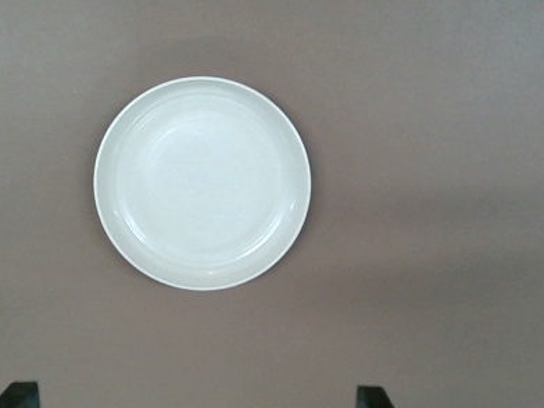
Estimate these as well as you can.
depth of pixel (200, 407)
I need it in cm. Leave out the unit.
55.7
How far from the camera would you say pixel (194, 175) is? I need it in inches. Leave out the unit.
19.9
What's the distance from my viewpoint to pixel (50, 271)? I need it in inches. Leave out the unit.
20.4
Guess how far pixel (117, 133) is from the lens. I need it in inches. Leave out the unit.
18.8
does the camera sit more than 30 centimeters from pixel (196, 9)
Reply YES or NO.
YES
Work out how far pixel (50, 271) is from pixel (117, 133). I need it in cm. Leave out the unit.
15.7
